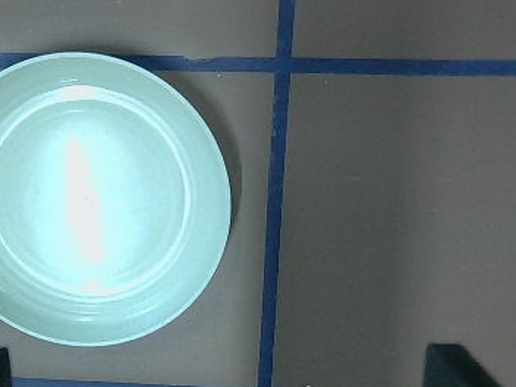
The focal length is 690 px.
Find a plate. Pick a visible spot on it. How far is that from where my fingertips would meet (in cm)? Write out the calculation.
Where the fingertips would meet: pixel (216, 360), depth ~ 15.9 cm
Plate: pixel (82, 200), depth ~ 46.5 cm
Ahead = object depth - fingertip depth = 46.5 - 15.9 = 30.6 cm
Right of the fingertips ~ -6.8 cm
Down from the fingertips ~ -3.5 cm
Straight-line distance = sqrt(ahead**2 + right**2 + down**2) = sqrt(30.6**2 + (-6.8)**2 + (-3.5)**2) = 31.5 cm
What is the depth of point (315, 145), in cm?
45.1
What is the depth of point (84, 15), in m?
0.443
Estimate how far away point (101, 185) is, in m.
0.462
